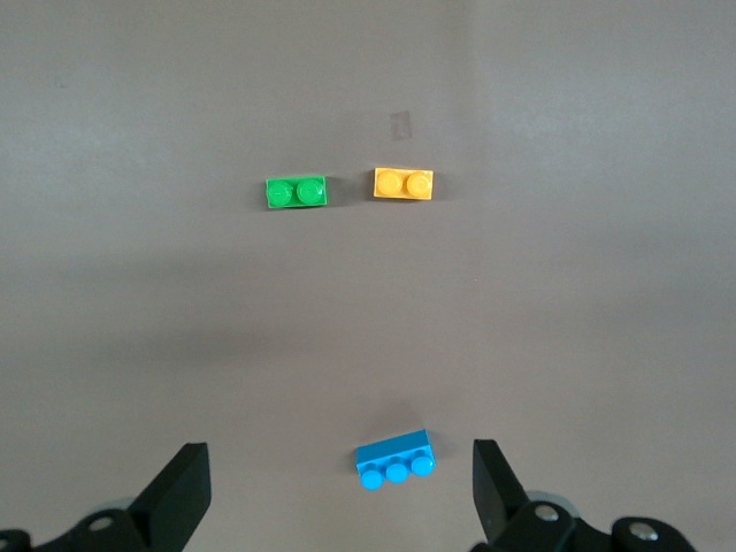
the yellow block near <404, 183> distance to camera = 19 inches
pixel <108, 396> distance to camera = 22 inches
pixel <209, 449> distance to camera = 22 inches
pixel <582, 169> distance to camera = 20 inches
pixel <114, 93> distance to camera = 19 inches
